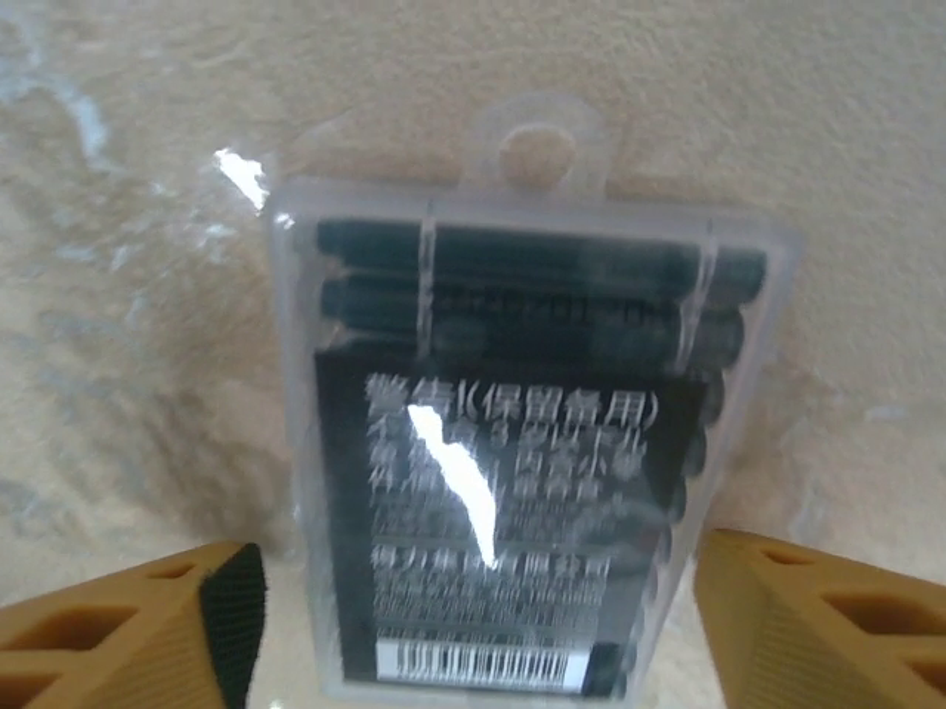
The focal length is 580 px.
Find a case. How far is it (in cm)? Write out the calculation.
Pixel: (521, 368)
Edges: (288, 428), (754, 381)
Size in pixels = √((754 - 288)² + (428 - 381)²) = 468 px
Physical size ≈ 6.0 cm
Depth = focal length × physical size / size in pixels = 580 × 6.0 / 468 = 7.4 cm
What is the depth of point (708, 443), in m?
0.073
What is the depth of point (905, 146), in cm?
6.3
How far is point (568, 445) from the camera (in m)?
0.072
